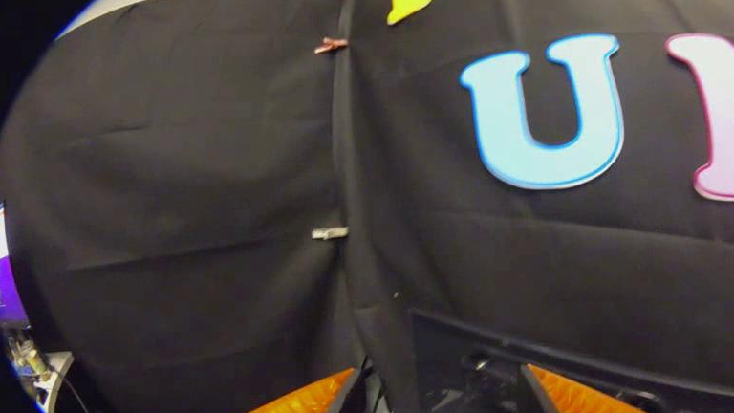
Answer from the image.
When the black cloth booth wall located at <205, 222> and point <500, 52> are compared by camera distance, the farther is the black cloth booth wall located at <205, 222>.
The estimated distance from point <500, 52> to the black cloth booth wall located at <205, 222> is 33 inches.
The camera sees point <473, 100> at a depth of 23 inches.
A string stretched from point <679, 246> to point <473, 100> would measure 20 inches.
From the lens, point <632, 78> is about 12 inches away.
The real-world distance between point <632, 78> and point <269, 210> is approximately 37 inches.
